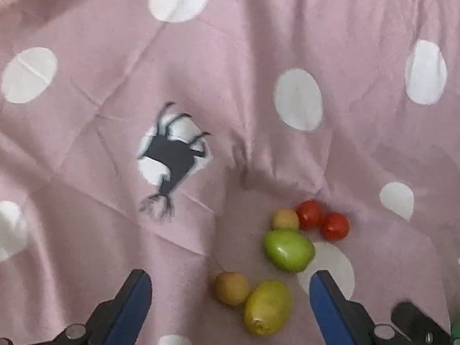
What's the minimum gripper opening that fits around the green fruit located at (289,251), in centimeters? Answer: about 4.3 cm
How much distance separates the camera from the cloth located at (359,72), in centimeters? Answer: about 27.2 cm
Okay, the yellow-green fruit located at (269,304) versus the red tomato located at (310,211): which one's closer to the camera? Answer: the yellow-green fruit
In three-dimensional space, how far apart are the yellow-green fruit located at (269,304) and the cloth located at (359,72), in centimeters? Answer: about 25.7 cm
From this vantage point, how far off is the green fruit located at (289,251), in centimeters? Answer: about 22.5 cm
